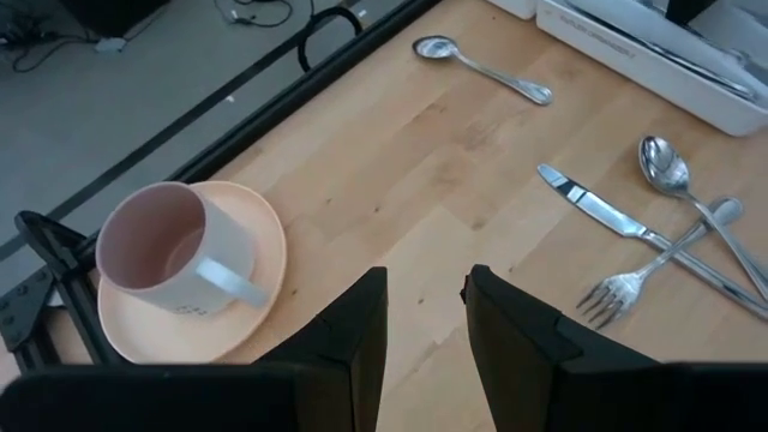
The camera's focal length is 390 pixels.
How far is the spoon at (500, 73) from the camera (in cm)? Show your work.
True size ≈ 17.3 cm
Edge pixels: (417, 39), (551, 94)
Size in pixels = sqrt((551 - 417)^2 + (94 - 39)^2) = 145 px
Distance from the camera = focal length * true size / size in pixels = 390 * 17.3 / 145 = 46.5 cm
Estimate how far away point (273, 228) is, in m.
0.374
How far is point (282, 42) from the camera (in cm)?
180.5
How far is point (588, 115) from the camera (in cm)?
40.0
